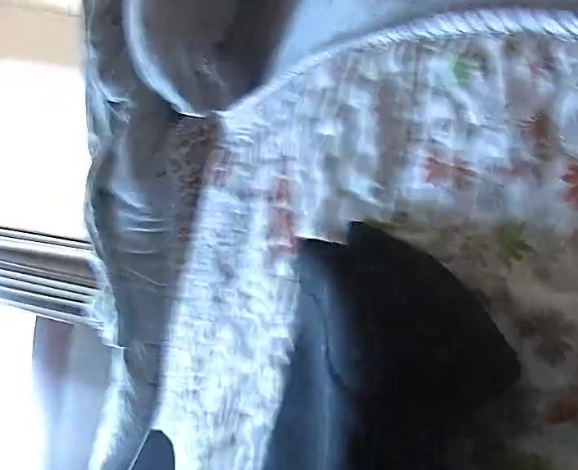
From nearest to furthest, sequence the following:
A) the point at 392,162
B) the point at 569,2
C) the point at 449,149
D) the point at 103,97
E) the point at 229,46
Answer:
the point at 569,2 → the point at 449,149 → the point at 392,162 → the point at 229,46 → the point at 103,97

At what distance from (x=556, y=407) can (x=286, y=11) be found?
0.468 metres

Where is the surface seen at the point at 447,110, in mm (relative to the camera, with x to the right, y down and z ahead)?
(50, -41, 154)

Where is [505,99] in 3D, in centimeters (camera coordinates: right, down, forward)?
(5.9, -3.9, 12.7)

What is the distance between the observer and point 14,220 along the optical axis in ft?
6.459

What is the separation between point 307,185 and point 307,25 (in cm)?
20.1

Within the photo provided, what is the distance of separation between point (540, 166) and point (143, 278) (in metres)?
0.855

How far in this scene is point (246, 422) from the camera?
0.257 meters

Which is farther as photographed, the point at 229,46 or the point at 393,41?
the point at 229,46

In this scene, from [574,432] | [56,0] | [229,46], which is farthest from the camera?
[56,0]

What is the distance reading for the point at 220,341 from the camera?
349mm

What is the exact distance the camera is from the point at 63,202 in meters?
2.026

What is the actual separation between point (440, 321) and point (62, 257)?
2.100m

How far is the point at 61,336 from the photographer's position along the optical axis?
217.0cm

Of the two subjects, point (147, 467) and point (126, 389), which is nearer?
point (147, 467)

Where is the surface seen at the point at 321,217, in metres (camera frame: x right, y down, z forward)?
(0.015, -0.008, 0.227)

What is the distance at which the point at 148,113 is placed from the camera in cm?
72.0

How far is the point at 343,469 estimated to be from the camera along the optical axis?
11.3 cm

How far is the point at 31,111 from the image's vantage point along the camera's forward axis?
2.001 metres

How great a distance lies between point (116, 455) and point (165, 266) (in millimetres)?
913

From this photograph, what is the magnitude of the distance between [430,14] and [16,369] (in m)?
2.612

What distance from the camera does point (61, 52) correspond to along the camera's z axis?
6.624 ft

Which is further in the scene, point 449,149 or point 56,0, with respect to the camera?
point 56,0
